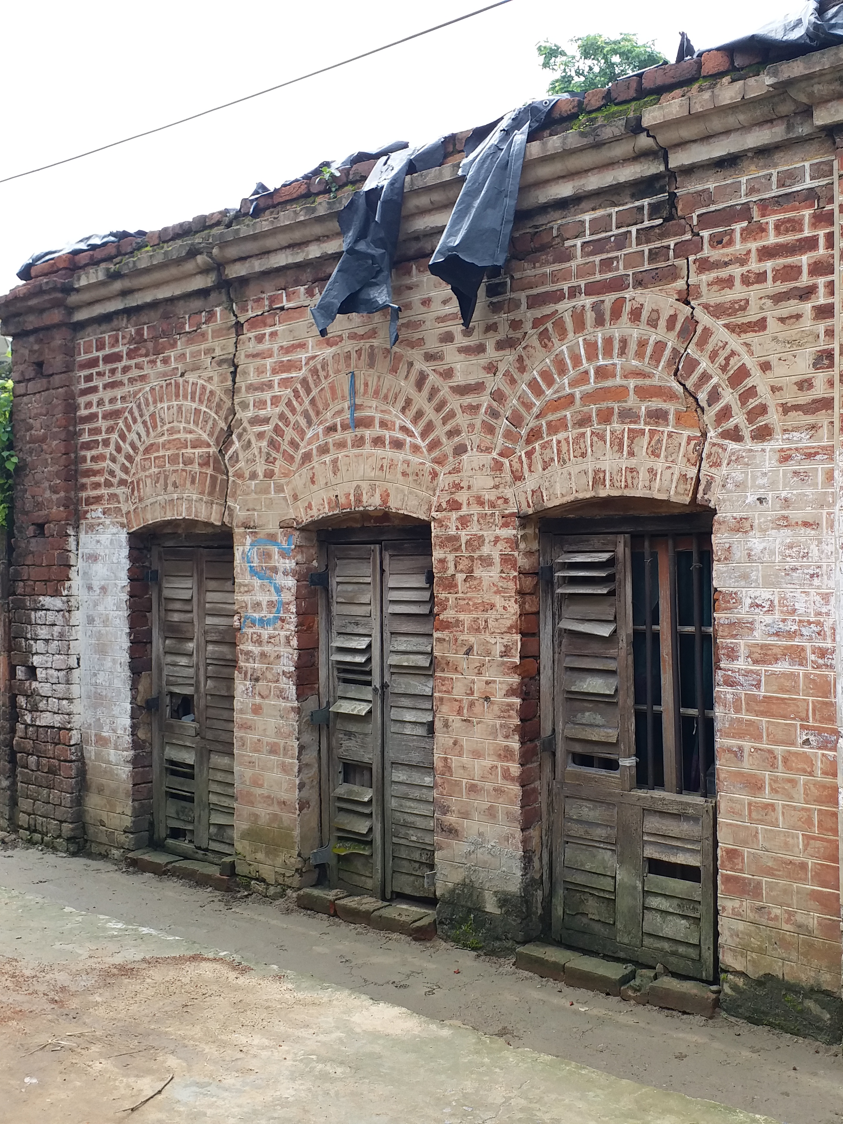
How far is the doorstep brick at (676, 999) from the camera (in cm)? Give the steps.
Edge pixels: (646, 989), (717, 1004)
True size ≈ 31.0 cm
Size in pixels = sqrt((717 - 646)^2 + (1004 - 989)^2) = 73 px
Focal length ≈ 1020 px
Depth = focal length * true size / size in pixels = 1020 * 31.0 / 73 = 433.2 cm
